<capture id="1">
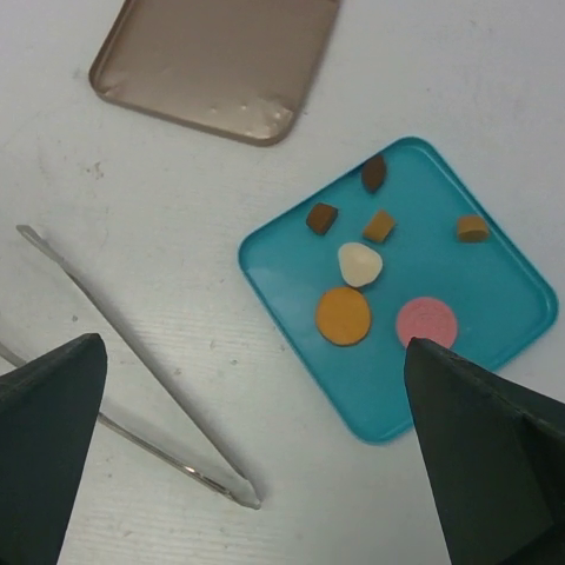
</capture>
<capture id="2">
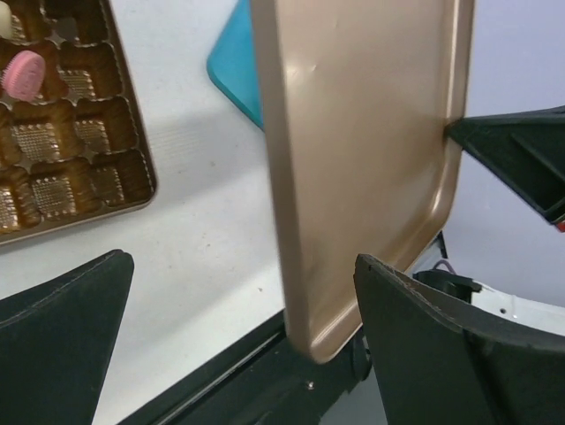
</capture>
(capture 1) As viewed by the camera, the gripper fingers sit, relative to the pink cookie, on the left.
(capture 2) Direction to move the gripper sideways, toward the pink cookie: left.
